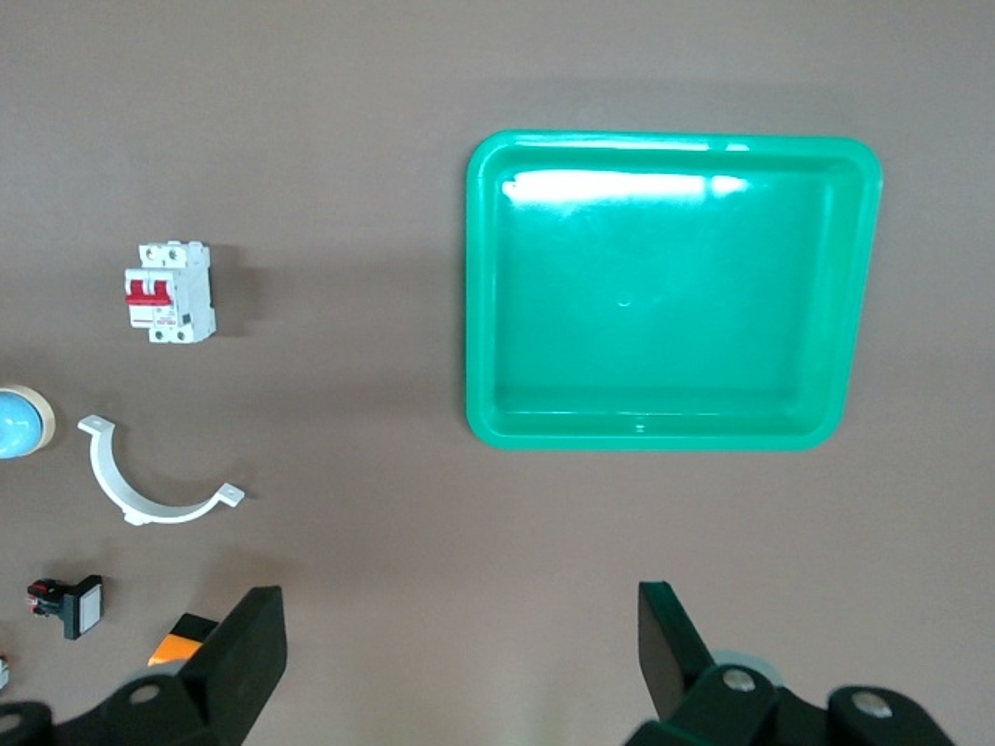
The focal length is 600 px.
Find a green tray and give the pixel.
(670, 431)
